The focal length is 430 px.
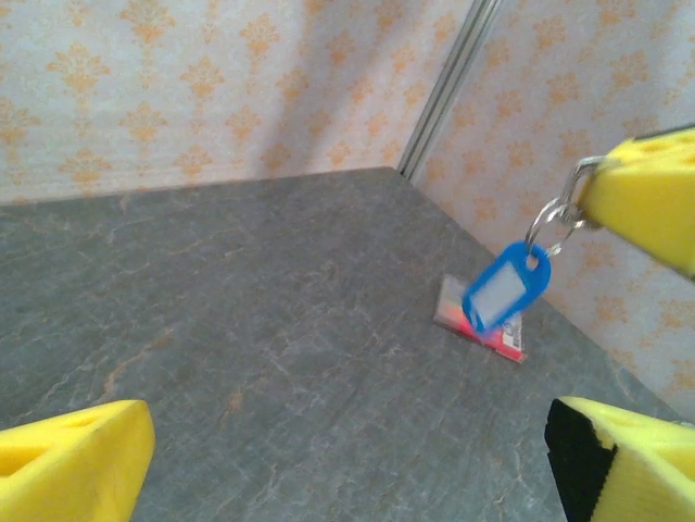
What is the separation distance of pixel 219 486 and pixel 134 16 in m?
0.485

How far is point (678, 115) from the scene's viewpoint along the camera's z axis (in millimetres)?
600

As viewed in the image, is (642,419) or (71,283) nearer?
(642,419)

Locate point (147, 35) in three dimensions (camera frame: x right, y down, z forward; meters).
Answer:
(-0.223, -0.259, 0.483)

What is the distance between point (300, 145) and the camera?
2.414ft

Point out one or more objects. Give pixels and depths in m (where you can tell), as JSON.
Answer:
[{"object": "blue tag", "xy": [505, 288], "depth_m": 0.164}, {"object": "keyring", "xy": [553, 223]}, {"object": "red-edged flat packet", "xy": [508, 338], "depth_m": 0.594}]

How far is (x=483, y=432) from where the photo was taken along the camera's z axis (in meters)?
0.481

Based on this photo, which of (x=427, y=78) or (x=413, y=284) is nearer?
(x=413, y=284)

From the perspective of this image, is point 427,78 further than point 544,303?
Yes

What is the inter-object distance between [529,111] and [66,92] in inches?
27.53

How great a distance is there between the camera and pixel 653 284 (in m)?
0.660

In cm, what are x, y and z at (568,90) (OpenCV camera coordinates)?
(37.2, -28.1, 69.6)

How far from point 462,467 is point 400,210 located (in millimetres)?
474

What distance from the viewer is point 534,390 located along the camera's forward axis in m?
0.558

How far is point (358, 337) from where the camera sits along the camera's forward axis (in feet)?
1.724

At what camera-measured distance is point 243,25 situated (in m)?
0.542

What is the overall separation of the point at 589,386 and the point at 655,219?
0.563 metres

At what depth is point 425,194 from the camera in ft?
3.116
